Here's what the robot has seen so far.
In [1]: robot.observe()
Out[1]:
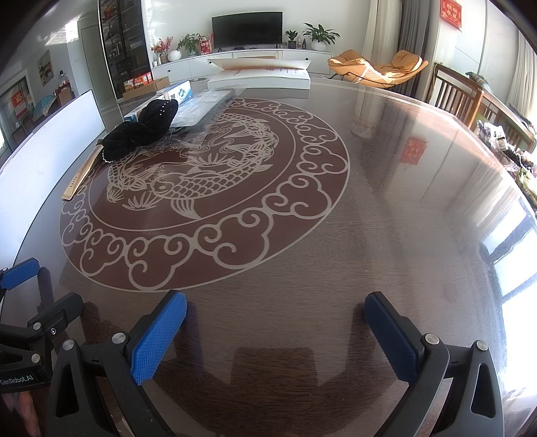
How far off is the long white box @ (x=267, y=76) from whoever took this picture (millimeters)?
Seen from the camera, the long white box @ (x=267, y=76) lies at a depth of 344 mm.
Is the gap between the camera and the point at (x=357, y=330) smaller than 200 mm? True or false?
true
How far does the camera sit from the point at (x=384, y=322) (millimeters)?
From the lens, the point at (x=384, y=322) is about 79 mm away.
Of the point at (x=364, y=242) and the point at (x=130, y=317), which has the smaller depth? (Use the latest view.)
Of the point at (x=364, y=242) and the point at (x=130, y=317), the shallower in depth is the point at (x=130, y=317).
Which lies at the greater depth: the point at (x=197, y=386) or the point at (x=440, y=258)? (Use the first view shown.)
Of the point at (x=197, y=386) and the point at (x=440, y=258), the camera is farther from the point at (x=440, y=258).
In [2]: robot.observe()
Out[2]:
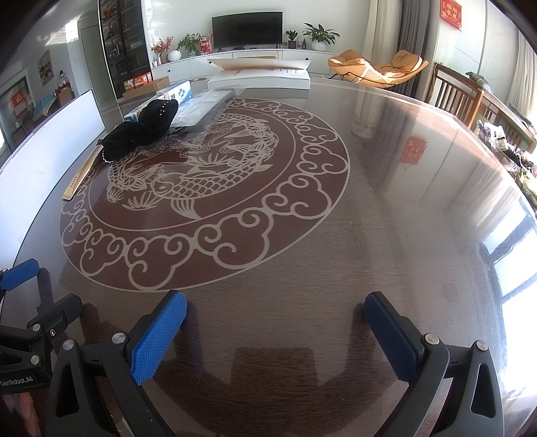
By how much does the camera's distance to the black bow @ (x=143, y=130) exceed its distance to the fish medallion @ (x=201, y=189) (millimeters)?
The black bow @ (x=143, y=130) sits deeper in the scene than the fish medallion @ (x=201, y=189), by 33 mm.
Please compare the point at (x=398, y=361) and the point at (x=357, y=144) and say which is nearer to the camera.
Comparing the point at (x=398, y=361) and the point at (x=357, y=144), the smaller distance from the camera belongs to the point at (x=398, y=361).
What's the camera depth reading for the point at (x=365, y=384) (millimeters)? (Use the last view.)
Relative to the camera, the point at (x=365, y=384) sits at a depth of 77 mm.
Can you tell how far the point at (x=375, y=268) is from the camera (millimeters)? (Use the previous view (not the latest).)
The camera is separated from the point at (x=375, y=268) by 122 mm.
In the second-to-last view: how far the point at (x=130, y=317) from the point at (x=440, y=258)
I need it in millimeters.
The Euclidean distance from the point at (x=130, y=317) to the point at (x=440, y=258) measures 226 mm.
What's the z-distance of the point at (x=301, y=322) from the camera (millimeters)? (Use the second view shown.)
The camera sees the point at (x=301, y=322) at a depth of 103 mm.
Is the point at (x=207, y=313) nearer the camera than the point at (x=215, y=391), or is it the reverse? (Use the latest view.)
Between the point at (x=207, y=313) and the point at (x=215, y=391), the one more in the foreground is the point at (x=215, y=391).
